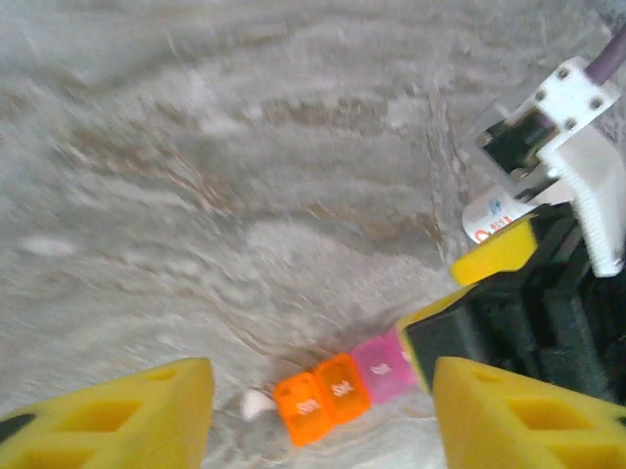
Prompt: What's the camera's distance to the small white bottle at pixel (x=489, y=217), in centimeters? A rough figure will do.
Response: 32 cm

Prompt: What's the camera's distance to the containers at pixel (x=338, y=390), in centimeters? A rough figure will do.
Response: 25 cm

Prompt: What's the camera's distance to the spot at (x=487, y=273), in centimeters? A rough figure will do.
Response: 24 cm

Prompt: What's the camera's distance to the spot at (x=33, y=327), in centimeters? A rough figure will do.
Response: 25 cm

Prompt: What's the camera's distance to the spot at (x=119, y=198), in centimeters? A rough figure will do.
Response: 29 cm

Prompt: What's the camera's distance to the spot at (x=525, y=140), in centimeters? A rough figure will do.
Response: 14 cm

